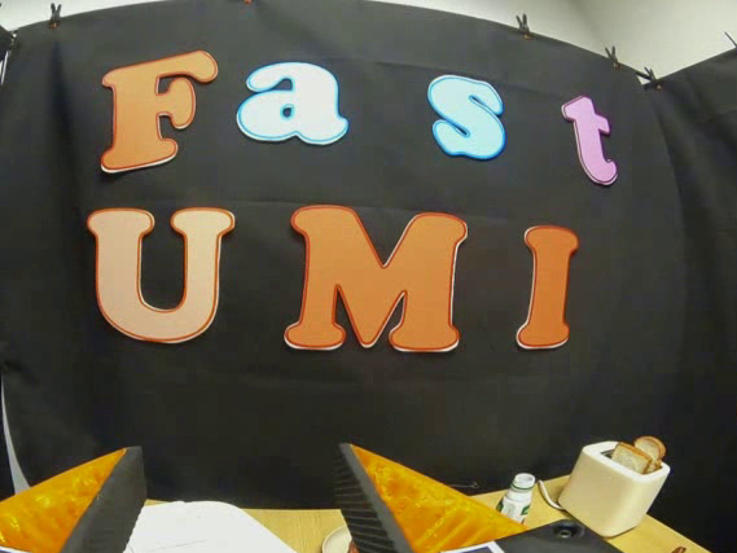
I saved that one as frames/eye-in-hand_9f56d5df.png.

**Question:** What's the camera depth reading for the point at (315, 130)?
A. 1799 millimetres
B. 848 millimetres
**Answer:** B.

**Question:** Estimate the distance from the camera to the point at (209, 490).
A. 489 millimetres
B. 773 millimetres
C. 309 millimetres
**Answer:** B.

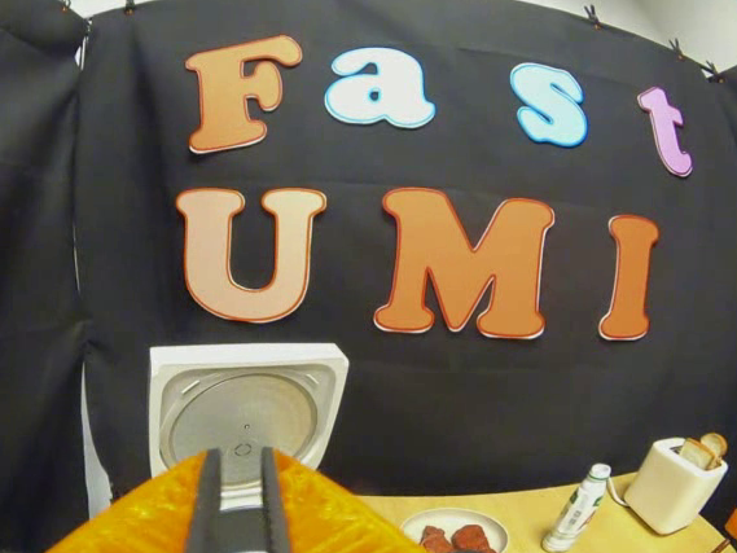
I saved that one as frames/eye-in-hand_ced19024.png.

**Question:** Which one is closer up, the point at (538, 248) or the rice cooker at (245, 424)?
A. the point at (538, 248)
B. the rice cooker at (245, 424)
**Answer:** B.

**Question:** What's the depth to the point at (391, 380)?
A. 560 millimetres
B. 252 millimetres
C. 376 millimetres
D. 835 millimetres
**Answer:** D.

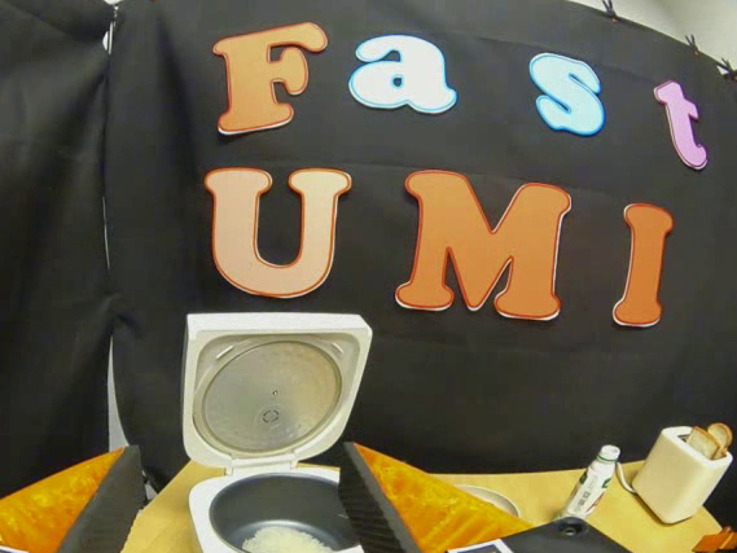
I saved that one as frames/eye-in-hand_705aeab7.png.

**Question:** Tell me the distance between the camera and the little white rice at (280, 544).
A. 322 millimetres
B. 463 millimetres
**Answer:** B.

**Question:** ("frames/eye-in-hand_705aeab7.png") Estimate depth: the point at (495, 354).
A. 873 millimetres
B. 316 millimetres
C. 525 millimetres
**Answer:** A.

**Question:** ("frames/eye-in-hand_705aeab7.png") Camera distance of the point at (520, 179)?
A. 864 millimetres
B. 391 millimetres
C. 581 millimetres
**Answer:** A.

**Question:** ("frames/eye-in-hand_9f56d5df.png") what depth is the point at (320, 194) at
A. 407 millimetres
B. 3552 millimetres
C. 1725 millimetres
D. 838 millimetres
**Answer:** D.

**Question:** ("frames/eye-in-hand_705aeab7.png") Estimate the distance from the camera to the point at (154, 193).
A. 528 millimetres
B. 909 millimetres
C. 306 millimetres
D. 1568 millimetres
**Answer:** B.

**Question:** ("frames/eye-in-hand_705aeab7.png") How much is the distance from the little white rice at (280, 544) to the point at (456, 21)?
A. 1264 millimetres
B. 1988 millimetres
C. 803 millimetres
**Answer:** A.

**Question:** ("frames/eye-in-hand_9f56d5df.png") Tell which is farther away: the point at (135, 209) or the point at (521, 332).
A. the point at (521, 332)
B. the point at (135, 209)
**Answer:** A.

